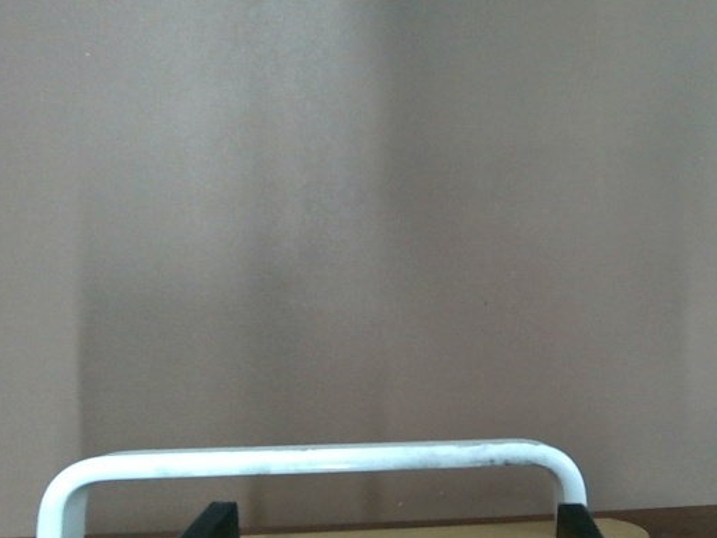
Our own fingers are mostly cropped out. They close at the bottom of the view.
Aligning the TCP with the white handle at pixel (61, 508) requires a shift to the left.
